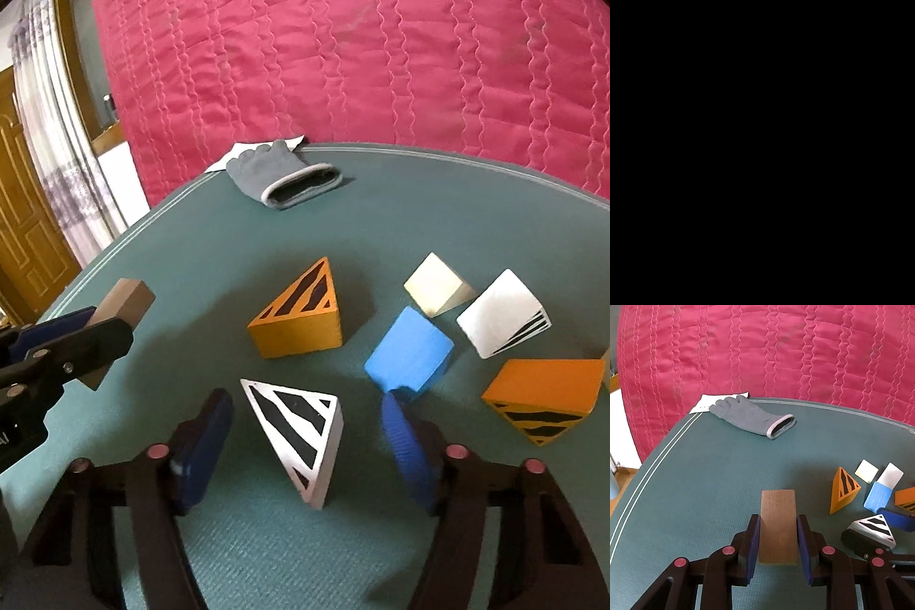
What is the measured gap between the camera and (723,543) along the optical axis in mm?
148

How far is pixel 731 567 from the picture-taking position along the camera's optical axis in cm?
6.7

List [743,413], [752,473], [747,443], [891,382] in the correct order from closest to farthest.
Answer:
[752,473]
[747,443]
[743,413]
[891,382]

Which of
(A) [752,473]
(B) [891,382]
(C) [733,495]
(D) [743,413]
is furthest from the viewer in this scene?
(B) [891,382]

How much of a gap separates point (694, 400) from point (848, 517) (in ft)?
1.709

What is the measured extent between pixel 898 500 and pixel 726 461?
0.269 m

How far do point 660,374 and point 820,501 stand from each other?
0.599 metres

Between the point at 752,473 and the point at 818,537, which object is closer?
the point at 818,537

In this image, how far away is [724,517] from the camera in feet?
0.567

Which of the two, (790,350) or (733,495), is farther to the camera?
(790,350)

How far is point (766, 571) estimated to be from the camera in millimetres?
125

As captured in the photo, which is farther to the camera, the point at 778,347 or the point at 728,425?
the point at 778,347

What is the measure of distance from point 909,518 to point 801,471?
160 mm

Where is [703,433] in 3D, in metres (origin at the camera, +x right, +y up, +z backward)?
(-0.118, 0.051, -0.314)

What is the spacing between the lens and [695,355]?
15.69 inches

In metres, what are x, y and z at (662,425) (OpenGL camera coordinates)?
(-0.385, 0.131, -0.538)

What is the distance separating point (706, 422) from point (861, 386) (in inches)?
17.37

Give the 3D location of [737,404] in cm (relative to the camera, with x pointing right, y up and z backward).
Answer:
(-5.8, 12.2, -36.0)

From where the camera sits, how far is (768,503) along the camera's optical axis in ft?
0.400

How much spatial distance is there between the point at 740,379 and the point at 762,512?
1.390ft

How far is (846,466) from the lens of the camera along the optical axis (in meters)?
0.236

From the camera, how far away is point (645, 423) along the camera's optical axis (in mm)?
540

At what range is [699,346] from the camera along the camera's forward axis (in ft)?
1.251
